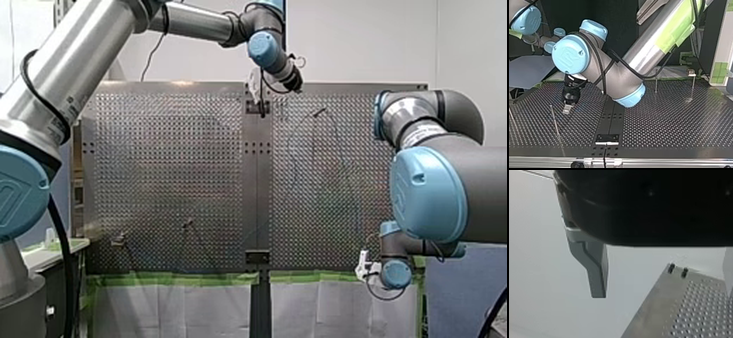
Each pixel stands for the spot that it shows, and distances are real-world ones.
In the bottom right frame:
* **dist the point at (570, 309) to the point at (631, 304):** 0.27 metres
* **point-to-point distance the point at (575, 271)–the point at (629, 292):** 0.23 metres
* **the point at (629, 292) camera depth:** 1.32 metres
* **the point at (531, 335) depth (from camera):** 1.51 metres
* **depth at the point at (708, 321):** 0.54 metres
* **the point at (575, 271) farther than the point at (667, 331) by:** 0.88 metres
